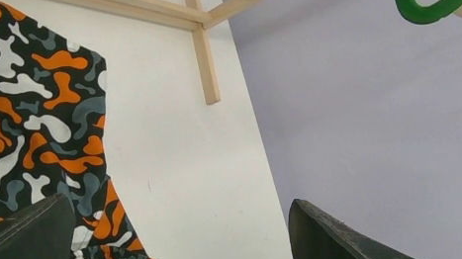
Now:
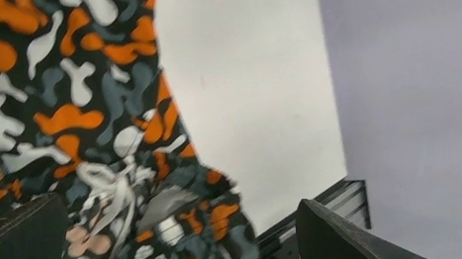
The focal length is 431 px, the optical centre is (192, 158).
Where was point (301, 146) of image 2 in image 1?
[246, 237]
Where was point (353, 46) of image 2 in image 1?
[288, 148]
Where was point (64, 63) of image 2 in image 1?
[26, 175]
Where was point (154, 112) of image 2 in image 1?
[102, 212]
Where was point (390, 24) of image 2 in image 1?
[315, 128]
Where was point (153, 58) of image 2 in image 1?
[102, 168]
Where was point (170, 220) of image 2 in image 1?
out of view
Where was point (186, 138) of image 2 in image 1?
[132, 234]
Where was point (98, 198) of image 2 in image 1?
out of view
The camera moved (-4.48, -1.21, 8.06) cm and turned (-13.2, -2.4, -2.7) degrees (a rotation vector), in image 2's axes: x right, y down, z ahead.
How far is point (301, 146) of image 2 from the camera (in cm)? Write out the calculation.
In image 1: (246, 237)
Lens distortion: small
Without the rotation = (246, 237) rotated by (13.2, 2.4, 2.7) degrees = (262, 140)
Shift in x = 262 - 301 = -39 px
Pixels from centre = 262 - 192 = 70 px
Depth = (focal length * move right - pixels from centre * move ahead) / shift = (431 * (-4.48) - 70 * 8.06) / (-39) = (-1930.88 - 564.2) / (-39) = -2495.08 / (-39) = 64.0 cm
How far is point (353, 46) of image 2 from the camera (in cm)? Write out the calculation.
In image 1: (288, 148)
Lens distortion: small
Without the rotation = (288, 148) rotated by (13.2, 2.4, 2.7) degrees = (313, 51)
Shift in x = 313 - 353 = -40 px
Pixels from centre = 313 - 192 = 121 px
Depth = (focal length * move right - pixels from centre * move ahead) / shift = (431 * (-4.48) - 121 * 8.06) / (-40) = (-1930.88 - 975.26) / (-40) = -2906.14 / (-40) = 72.7 cm
